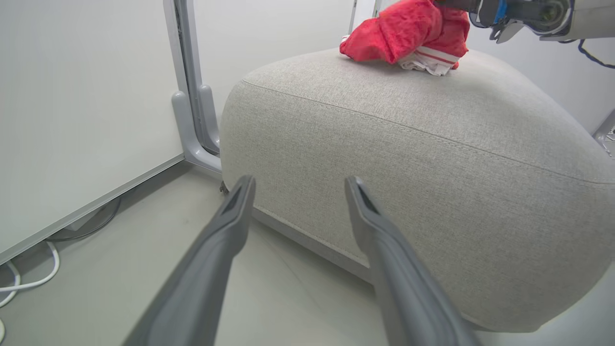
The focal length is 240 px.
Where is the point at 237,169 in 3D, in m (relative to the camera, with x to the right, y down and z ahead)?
(-0.125, 0.006, 0.417)

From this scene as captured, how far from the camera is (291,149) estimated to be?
333 mm

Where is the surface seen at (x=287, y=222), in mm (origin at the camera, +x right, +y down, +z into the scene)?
(-36, 98, 407)

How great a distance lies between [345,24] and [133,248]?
1350 mm

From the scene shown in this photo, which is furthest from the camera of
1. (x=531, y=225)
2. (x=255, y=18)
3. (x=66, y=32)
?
(x=255, y=18)

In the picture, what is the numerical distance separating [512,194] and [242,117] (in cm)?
35.5

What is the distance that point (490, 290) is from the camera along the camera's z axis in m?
0.265

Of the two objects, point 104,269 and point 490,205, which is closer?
point 490,205

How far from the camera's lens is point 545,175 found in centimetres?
21.9

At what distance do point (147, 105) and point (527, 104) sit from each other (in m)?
0.675

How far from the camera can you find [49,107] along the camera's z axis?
0.355 metres

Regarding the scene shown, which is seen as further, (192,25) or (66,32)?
(192,25)

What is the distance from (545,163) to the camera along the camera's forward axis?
223 mm

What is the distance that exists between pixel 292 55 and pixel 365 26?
629 millimetres

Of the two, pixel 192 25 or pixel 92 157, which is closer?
pixel 92 157

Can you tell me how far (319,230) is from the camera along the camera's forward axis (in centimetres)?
37.4

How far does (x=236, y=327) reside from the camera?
0.380 meters

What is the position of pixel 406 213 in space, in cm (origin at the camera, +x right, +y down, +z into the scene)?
(11.8, 5.7, 28.0)

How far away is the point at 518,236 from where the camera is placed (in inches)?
9.01

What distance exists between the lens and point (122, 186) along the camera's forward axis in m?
0.511

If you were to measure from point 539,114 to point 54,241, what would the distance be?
0.858 metres

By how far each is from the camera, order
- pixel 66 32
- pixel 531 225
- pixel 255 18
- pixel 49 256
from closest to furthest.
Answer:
pixel 531 225
pixel 66 32
pixel 49 256
pixel 255 18

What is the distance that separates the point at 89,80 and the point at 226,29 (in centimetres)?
35.0
